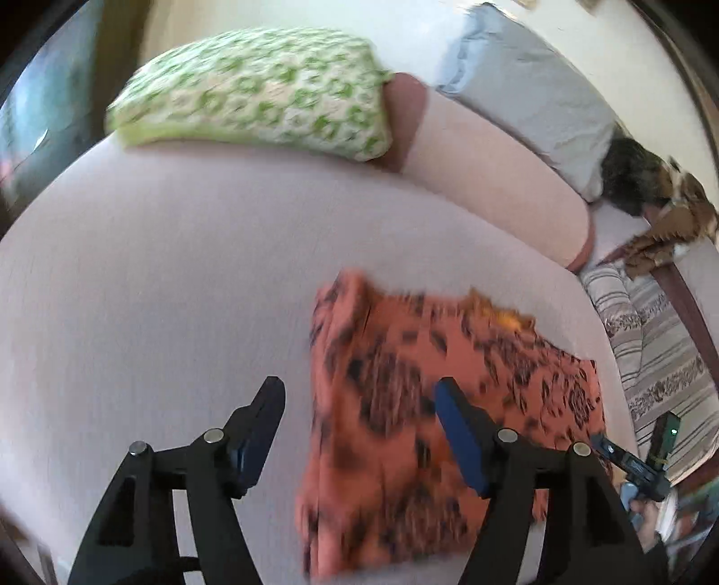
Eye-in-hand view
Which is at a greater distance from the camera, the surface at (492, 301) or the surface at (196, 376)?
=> the surface at (492, 301)
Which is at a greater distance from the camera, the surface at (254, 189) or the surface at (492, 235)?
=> the surface at (492, 235)
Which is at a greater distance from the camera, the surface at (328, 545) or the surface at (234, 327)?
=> the surface at (234, 327)
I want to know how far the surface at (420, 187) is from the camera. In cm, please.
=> approx. 53.4 centimetres
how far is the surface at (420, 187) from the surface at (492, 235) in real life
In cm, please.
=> approx. 19.0 centimetres
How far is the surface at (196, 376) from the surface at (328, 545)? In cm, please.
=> approx. 14.6 centimetres
